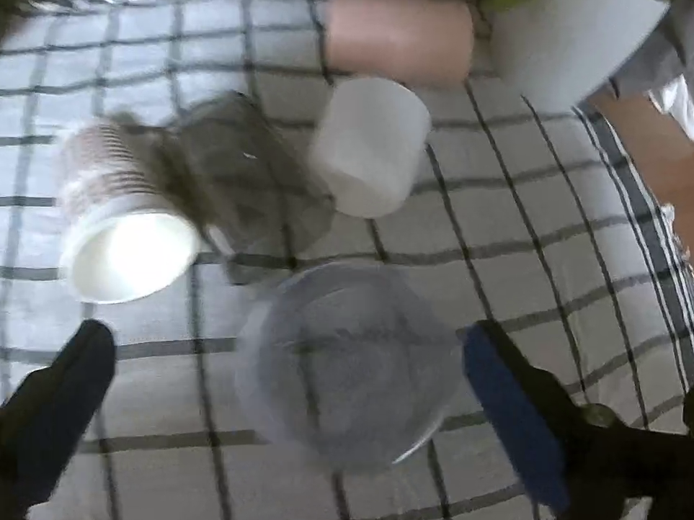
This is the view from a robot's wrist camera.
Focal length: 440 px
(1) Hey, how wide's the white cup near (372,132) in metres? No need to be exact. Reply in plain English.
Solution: Around 0.06m across.
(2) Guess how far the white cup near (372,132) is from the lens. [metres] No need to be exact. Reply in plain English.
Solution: Close to 0.24m.
